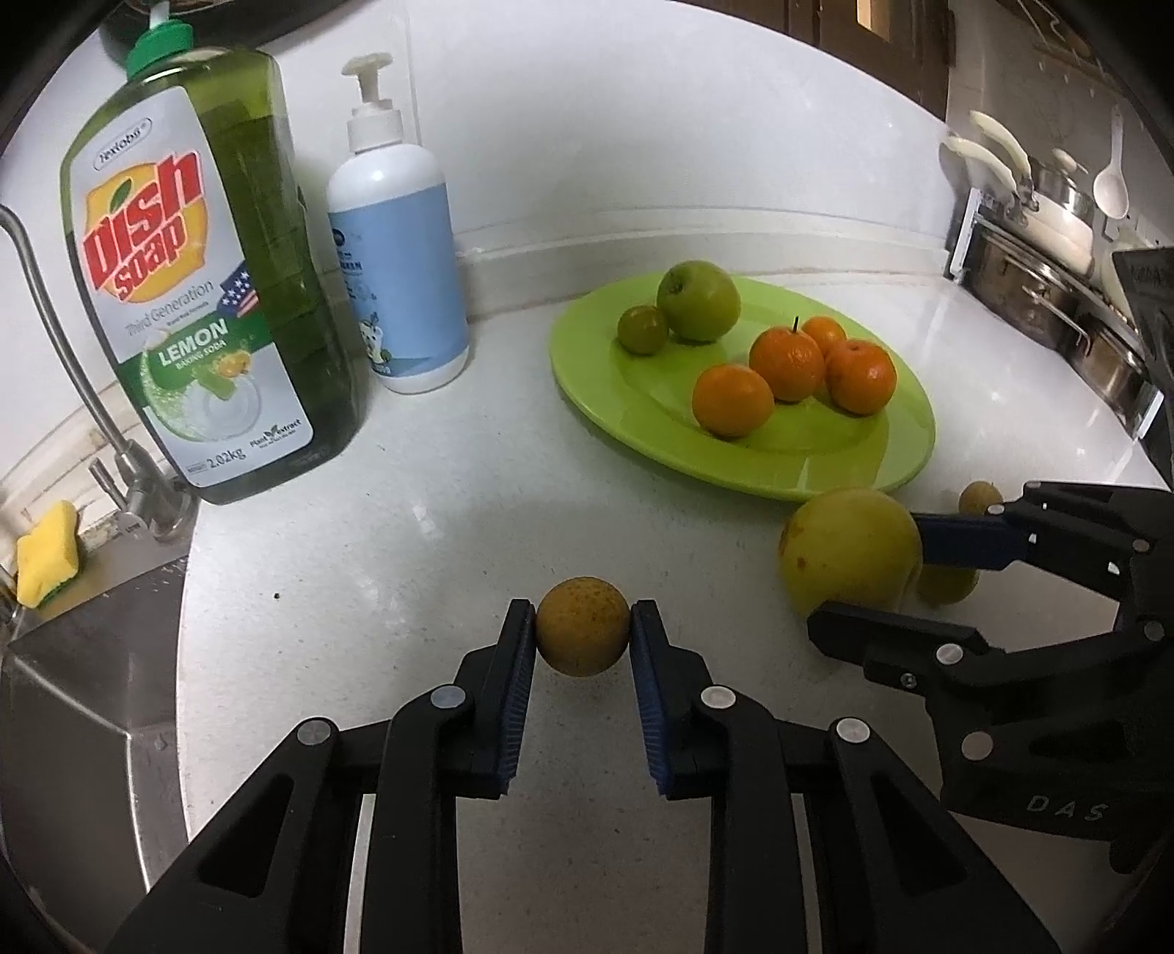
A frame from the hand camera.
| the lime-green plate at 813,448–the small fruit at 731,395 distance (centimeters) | 5 |
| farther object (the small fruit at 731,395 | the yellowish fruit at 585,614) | small fruit |
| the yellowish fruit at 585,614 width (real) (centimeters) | 2 |
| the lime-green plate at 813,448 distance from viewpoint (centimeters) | 19 |
